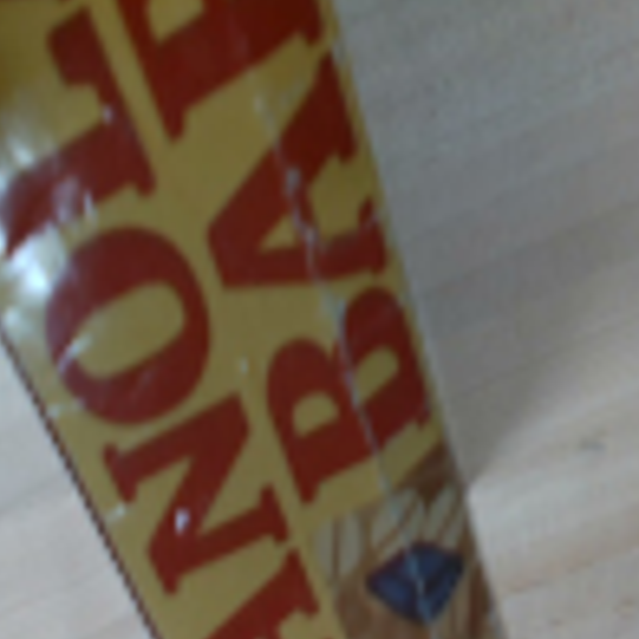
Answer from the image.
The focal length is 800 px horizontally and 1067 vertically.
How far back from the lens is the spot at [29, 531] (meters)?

0.221

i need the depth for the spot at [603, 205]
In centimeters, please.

19.4

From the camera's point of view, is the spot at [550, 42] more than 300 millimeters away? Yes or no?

no

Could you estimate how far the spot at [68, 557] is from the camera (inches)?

8.9

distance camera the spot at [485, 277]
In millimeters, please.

199

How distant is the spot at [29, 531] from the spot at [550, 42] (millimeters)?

164

